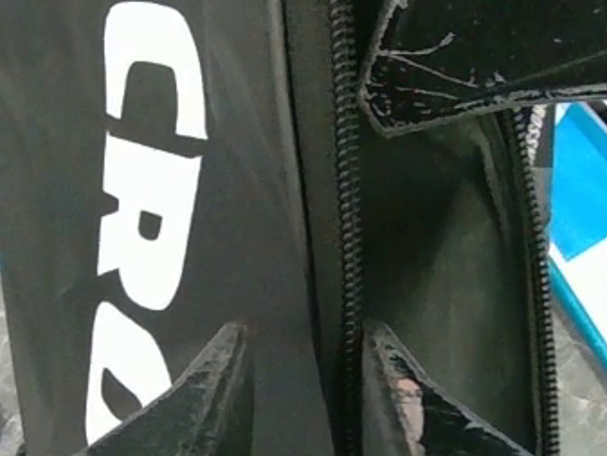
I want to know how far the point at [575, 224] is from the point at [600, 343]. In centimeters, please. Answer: 3.9 cm.
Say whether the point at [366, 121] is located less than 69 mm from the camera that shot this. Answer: No.
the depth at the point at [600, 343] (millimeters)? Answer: 244 mm.
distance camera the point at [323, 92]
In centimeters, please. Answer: 13.6 cm.
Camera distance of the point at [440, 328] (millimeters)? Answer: 165 mm.
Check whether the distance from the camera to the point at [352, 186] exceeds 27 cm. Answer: No.
